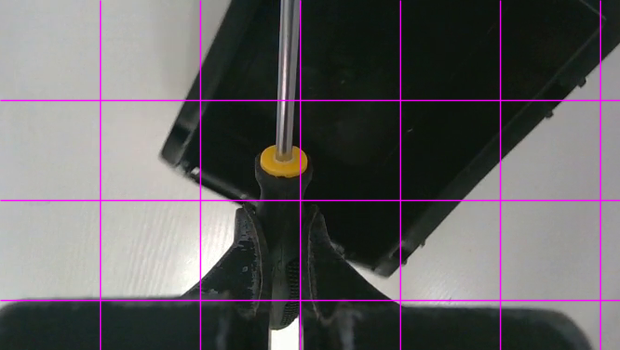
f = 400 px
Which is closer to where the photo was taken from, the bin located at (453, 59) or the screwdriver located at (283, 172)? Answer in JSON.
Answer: {"estimate": "screwdriver"}
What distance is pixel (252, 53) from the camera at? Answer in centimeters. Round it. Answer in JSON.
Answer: {"estimate_cm": 22}
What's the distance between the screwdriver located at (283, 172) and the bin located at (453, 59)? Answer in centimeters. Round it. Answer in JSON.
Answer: {"estimate_cm": 14}
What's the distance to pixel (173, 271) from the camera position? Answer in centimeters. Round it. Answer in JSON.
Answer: {"estimate_cm": 32}
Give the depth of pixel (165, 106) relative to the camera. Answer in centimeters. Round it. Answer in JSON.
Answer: {"estimate_cm": 25}
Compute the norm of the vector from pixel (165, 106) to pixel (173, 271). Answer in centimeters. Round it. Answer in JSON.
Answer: {"estimate_cm": 14}
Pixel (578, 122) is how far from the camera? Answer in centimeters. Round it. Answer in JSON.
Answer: {"estimate_cm": 23}
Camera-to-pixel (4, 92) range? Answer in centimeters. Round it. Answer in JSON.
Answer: {"estimate_cm": 25}
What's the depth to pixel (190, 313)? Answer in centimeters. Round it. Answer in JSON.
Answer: {"estimate_cm": 3}
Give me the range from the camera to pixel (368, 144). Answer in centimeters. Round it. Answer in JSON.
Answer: {"estimate_cm": 24}
